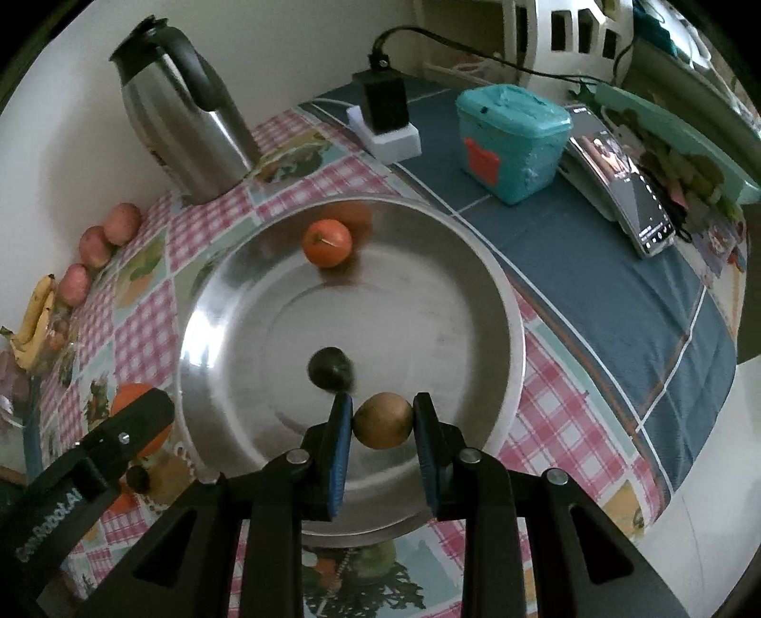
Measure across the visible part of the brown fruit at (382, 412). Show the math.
Physical span ≈ 2.3 cm
Edges: (382, 392), (382, 449)
Span in pixels = 449 - 392 = 57 px
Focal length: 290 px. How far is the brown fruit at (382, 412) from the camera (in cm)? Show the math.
Depth = focal length · physical span / span in pixels = 290 · 2.3 / 57 = 11.7 cm
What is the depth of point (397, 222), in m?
0.20
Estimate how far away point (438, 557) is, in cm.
12.9
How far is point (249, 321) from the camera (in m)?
0.22
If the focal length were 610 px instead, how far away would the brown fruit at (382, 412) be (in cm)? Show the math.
Depth = focal length · physical span / span in pixels = 610 · 2.3 / 57 = 24.6 cm
